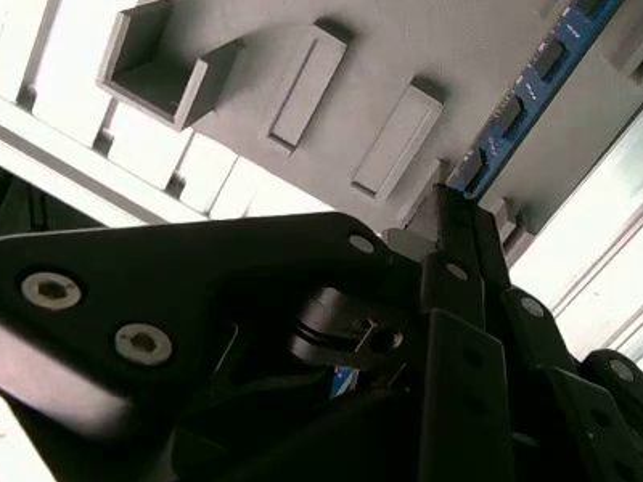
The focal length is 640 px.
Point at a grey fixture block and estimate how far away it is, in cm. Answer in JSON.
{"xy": [177, 95], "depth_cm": 27.0}
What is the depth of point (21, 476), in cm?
7.0
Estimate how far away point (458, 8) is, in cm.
26.0
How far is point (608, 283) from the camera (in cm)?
32.3
